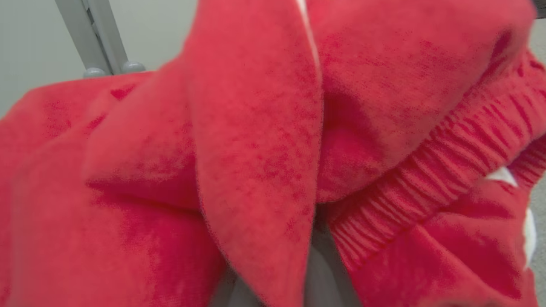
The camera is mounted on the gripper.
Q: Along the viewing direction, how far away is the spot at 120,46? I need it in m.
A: 0.532 metres
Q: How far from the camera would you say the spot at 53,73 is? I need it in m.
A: 0.517 metres
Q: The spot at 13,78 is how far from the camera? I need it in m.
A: 0.496 metres
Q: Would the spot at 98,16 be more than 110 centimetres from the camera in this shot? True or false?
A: false
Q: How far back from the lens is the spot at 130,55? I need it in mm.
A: 550 millimetres
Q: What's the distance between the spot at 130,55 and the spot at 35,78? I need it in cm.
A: 16.4 centimetres
